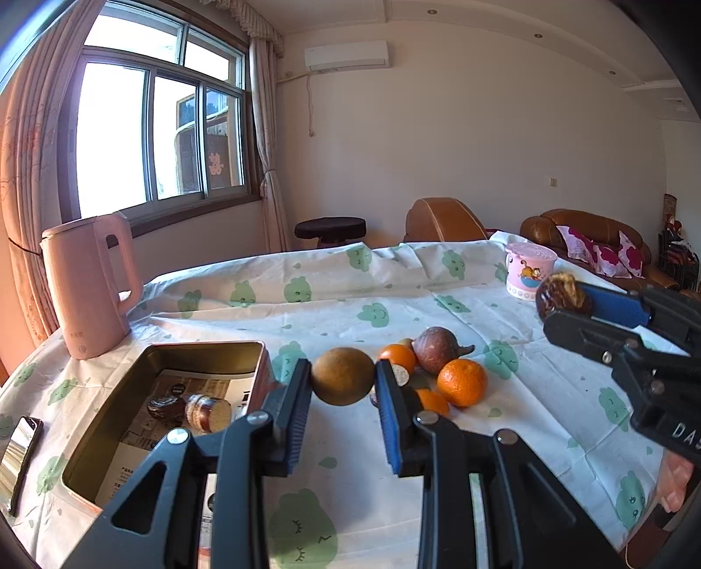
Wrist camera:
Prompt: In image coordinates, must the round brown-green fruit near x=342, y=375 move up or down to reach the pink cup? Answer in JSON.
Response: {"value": "up"}

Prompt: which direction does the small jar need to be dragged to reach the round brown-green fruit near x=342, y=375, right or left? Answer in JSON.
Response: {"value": "right"}

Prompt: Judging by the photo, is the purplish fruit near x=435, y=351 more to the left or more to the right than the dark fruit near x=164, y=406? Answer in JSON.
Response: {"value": "right"}

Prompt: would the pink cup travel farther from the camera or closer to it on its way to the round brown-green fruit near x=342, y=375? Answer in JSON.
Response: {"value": "closer"}

